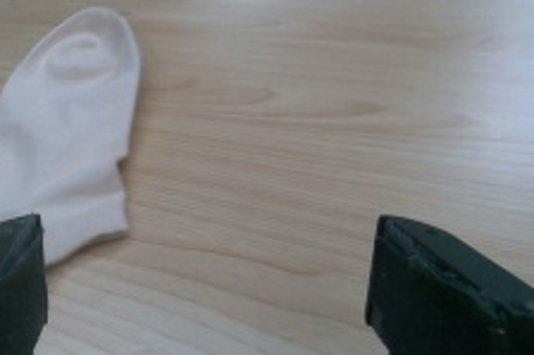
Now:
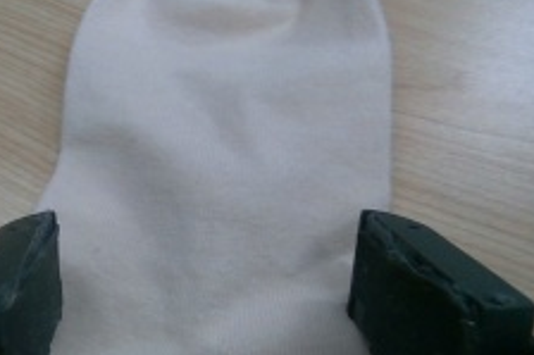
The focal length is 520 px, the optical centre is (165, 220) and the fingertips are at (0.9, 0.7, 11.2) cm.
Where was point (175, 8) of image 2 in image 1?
[56, 71]
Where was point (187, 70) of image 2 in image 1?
[56, 98]
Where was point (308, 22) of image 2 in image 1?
[120, 69]
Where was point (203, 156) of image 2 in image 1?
[53, 132]
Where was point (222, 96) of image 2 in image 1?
[70, 106]
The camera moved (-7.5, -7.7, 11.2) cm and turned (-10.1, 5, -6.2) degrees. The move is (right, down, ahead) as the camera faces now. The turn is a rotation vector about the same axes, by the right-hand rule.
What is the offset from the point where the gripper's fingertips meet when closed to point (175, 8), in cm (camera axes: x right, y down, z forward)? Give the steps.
Same point in image 1: (56, 71)
Lens distortion: small
Without the rotation = (56, 71) rotated by (10.1, -5, 6.2) degrees = (21, -54)
Parallax in x = 21 − 175 = -154 px
Pixels from centre = 21 − 165 = -144 px
Depth = (focal length × move right − pixels from centre × move ahead) ÷ parallax = (520 × (-7.5) − (-144) × 11.2) ÷ (-154) = (-3900 − (-1612.8)) ÷ (-154) = -2287.2 ÷ (-154) = 14.9 cm
Right of the camera = (x − centre x) × depth ÷ focal length = (175 − 165) × 14.9 ÷ 520 = 0.3 cm
Down from the camera = (y − centre y) × depth ÷ focal length = (8 − 220) × 14.9 ÷ 520 = -6.1 cm
From the fingertips = (right, down, depth) − fingertips = (0.3, -6.1, 14.9) − (0.9, 0.7, 11.2) = (-0.6, -6.8, 3.7) cm
Between the fingers? no
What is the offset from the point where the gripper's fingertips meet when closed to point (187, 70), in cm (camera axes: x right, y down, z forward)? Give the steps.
Same point in image 1: (56, 98)
Lens distortion: small
Without the rotation = (56, 98) rotated by (10.1, -5, 6.2) degrees = (19, -23)
Parallax in x = 19 − 187 = -168 px
Pixels from centre = 19 − 165 = -146 px
Depth = (focal length × move right − pixels from centre × move ahead) ÷ parallax = (520 × (-7.5) − (-146) × 11.2) ÷ (-168) = (-3900 − (-1635.2)) ÷ (-168) = -2264.8 ÷ (-168) = 13.5 cm
Right of the camera = (x − centre x) × depth ÷ focal length = (187 − 165) × 13.5 ÷ 520 = 0.6 cm
Down from the camera = (y − centre y) × depth ÷ focal length = (70 − 220) × 13.5 ÷ 520 = -3.9 cm
From the fingertips = (right, down, depth) − fingertips = (0.6, -3.9, 13.5) − (0.9, 0.7, 11.2) = (-0.3, -4.6, 2.3) cm
Between the fingers? no
